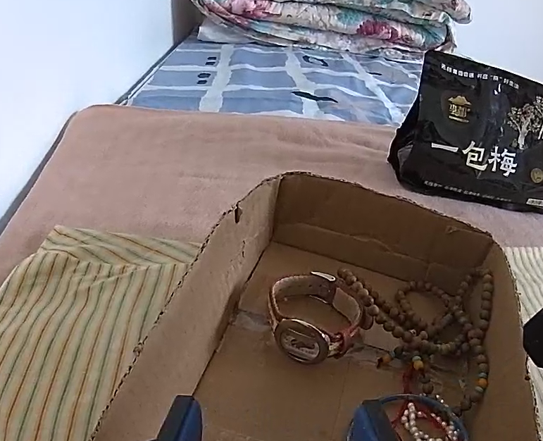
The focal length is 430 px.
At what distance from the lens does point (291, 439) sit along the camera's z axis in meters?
0.197

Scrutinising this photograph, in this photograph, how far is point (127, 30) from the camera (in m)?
0.687

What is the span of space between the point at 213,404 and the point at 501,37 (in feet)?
5.943

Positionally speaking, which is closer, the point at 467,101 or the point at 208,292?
the point at 208,292

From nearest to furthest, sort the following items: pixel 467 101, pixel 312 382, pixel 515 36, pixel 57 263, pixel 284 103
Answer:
pixel 312 382
pixel 57 263
pixel 467 101
pixel 284 103
pixel 515 36

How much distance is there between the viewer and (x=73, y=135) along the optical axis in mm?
462

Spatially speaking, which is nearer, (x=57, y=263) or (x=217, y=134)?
(x=57, y=263)

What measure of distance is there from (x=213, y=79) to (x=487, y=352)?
696 mm

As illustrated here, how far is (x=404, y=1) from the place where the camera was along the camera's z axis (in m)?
1.016

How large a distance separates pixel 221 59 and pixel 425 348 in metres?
0.834

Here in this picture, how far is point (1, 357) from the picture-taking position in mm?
215

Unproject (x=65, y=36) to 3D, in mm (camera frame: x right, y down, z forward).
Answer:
(-243, -233, 452)

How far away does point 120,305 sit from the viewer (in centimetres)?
26.3

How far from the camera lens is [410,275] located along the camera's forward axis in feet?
1.005

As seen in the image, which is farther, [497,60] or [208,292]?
[497,60]

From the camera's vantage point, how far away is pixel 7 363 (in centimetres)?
21.2

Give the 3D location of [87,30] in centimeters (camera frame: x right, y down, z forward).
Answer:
(-24.4, -26.8, 51.5)

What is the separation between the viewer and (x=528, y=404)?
0.535ft

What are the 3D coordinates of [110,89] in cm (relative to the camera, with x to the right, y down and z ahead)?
(-25.3, -21.8, 64.1)

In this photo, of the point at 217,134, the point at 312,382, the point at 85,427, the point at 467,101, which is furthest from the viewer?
the point at 217,134

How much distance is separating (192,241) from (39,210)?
0.151 meters

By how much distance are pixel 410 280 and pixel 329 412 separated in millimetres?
133

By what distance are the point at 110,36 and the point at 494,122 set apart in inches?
21.66
